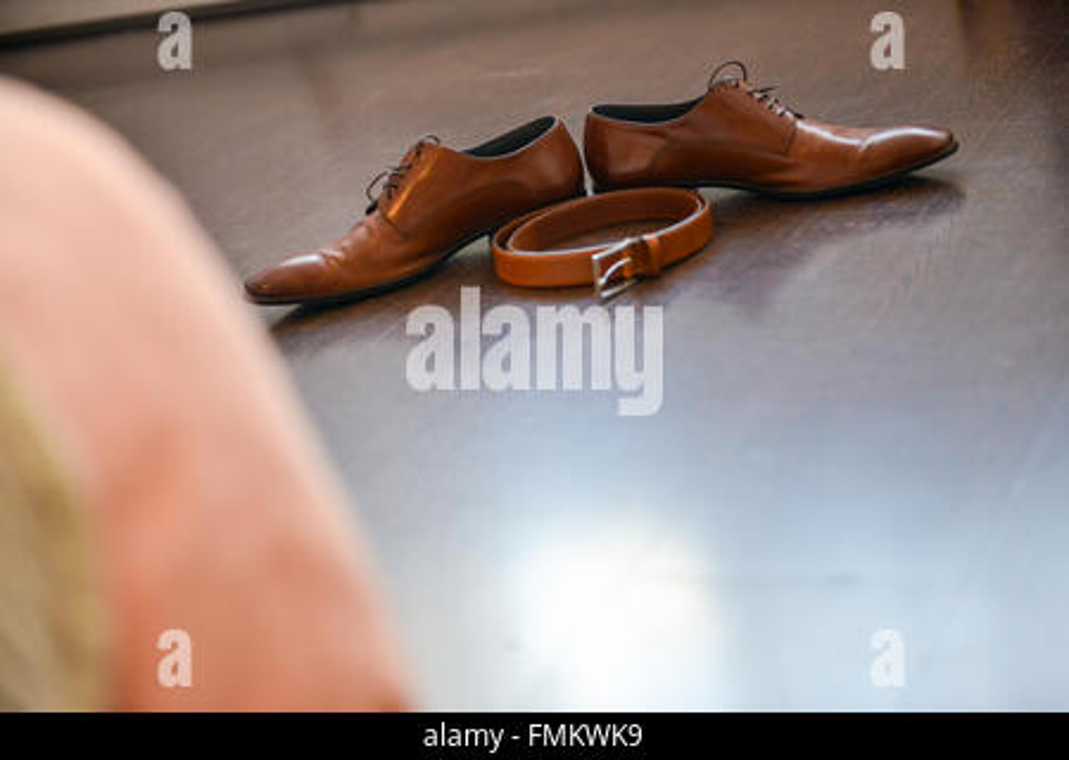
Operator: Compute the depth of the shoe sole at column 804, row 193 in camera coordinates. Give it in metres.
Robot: 1.71 m.
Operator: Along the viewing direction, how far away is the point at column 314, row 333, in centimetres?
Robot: 164 cm.
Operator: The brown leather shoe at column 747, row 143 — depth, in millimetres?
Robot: 1727 mm.
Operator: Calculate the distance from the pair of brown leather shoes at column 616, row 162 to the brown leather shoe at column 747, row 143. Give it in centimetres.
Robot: 11 cm.
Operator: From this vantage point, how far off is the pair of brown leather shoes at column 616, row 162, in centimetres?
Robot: 177 cm.
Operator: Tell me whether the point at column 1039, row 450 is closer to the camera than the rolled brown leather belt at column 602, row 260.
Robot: Yes.
